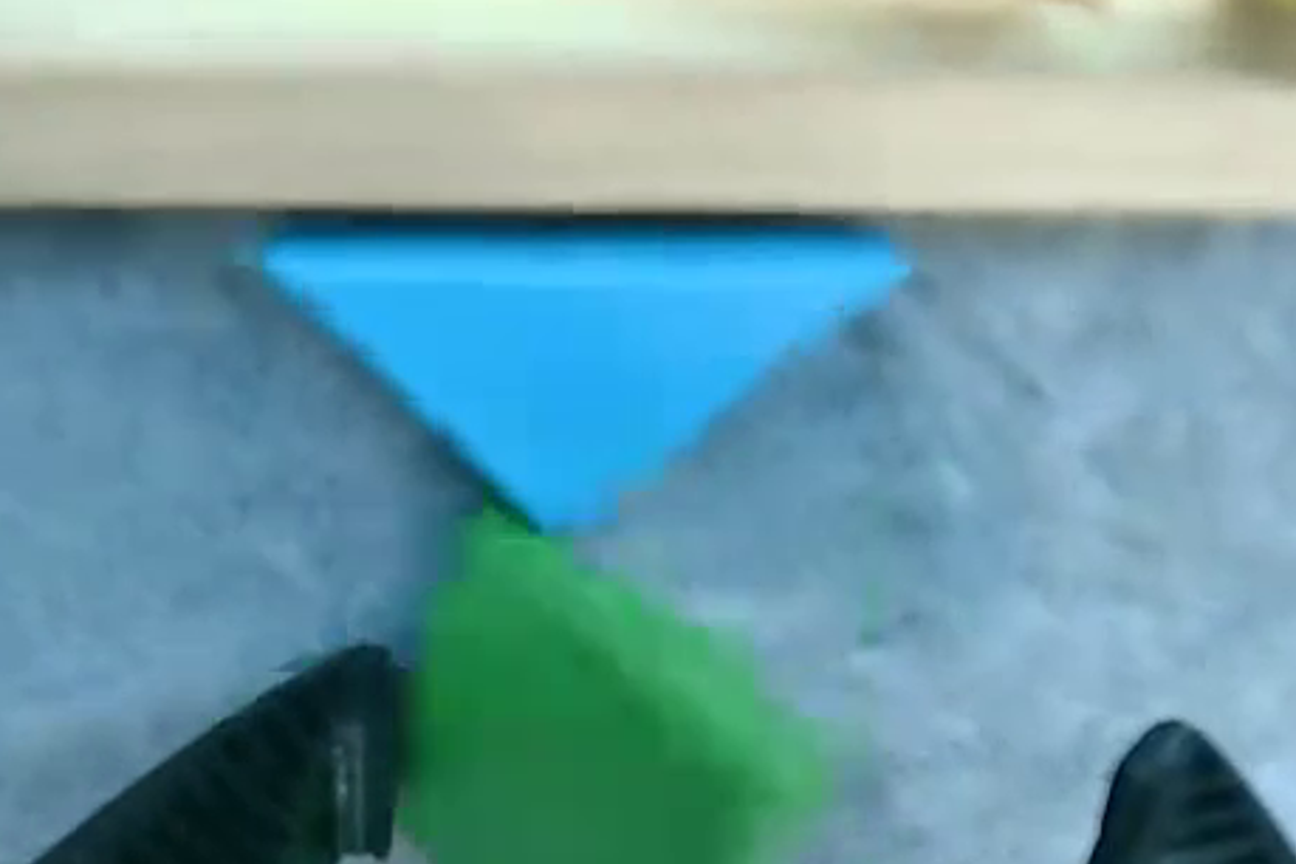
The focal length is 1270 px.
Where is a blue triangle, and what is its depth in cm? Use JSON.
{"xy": [574, 362], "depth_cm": 9.7}
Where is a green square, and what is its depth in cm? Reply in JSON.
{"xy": [608, 800], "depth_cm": 9.9}
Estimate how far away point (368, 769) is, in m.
0.112
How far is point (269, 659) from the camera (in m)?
0.114
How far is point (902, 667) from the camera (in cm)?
12.2
